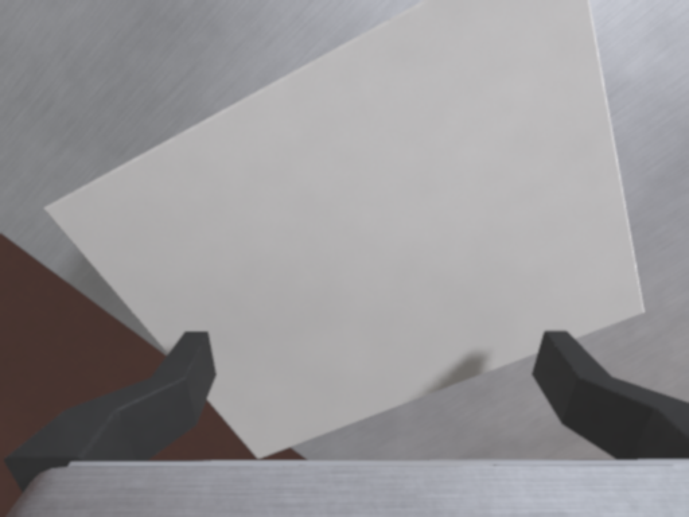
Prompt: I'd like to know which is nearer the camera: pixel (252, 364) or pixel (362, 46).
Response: pixel (362, 46)

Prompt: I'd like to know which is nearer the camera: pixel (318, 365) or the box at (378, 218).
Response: the box at (378, 218)

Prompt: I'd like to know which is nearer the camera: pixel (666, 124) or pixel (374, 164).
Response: pixel (374, 164)

